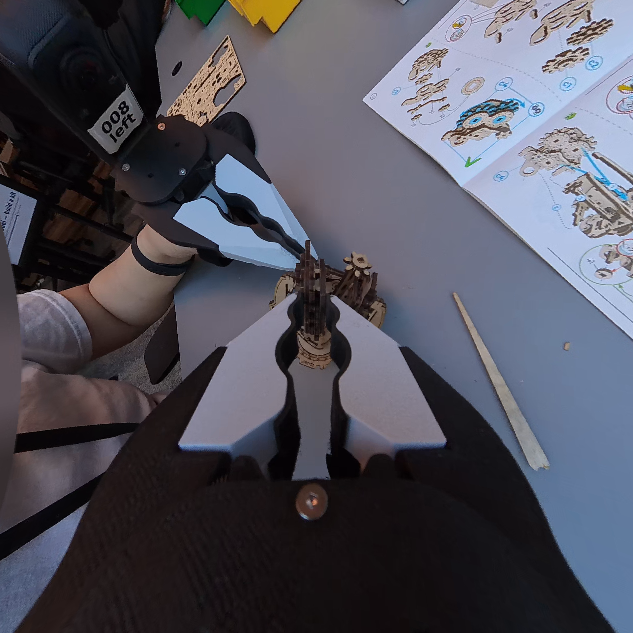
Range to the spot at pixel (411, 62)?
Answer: 24.2 centimetres
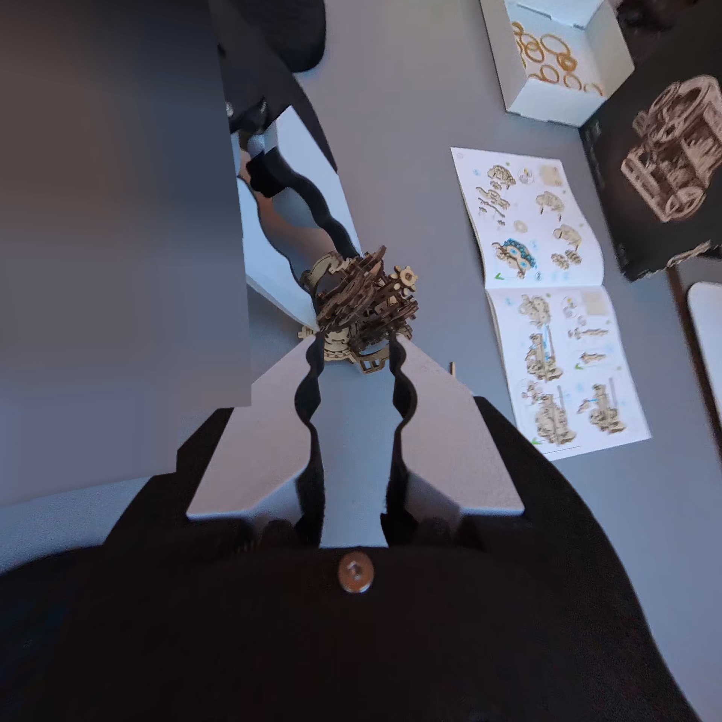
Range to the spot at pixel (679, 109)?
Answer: 27.1 centimetres
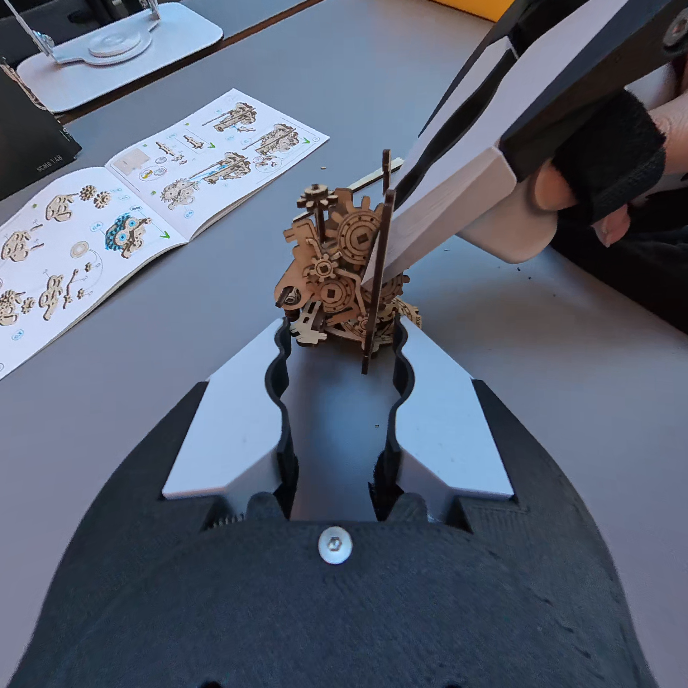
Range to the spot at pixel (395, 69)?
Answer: 29.3 centimetres
